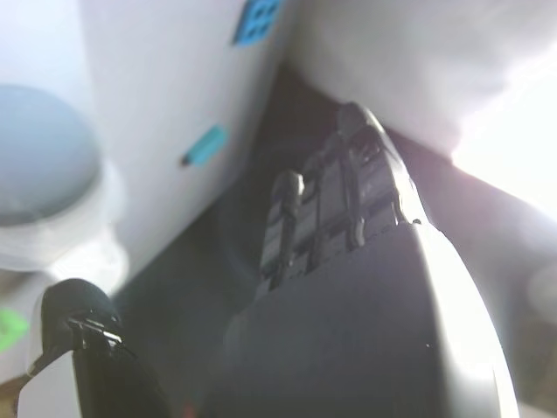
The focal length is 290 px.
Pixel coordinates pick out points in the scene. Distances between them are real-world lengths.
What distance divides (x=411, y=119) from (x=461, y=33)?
0.414 feet

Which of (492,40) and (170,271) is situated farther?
(170,271)

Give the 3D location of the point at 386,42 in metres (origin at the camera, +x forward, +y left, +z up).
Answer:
(0.363, -0.136, 0.210)

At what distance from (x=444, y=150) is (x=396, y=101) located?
107mm

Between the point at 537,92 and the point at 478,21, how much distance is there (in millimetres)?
109

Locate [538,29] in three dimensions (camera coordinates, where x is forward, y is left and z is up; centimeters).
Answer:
(27.3, -26.2, 18.2)

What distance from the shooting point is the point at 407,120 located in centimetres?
42.3

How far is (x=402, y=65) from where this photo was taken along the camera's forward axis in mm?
371

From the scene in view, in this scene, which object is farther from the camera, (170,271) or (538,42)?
(170,271)

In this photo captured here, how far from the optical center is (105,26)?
0.545ft

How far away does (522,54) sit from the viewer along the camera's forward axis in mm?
295

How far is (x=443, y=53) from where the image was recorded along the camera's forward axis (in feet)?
1.098

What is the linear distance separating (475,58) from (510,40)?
0.036m

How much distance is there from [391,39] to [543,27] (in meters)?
0.154

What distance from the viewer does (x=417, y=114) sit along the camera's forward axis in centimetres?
40.8

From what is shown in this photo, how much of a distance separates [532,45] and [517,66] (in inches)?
0.99

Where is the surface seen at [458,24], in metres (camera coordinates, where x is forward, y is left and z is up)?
(0.305, -0.196, 0.202)

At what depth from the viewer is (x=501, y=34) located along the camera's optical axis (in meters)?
0.292

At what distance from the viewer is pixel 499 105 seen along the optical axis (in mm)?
344

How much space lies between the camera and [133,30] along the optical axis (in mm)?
183
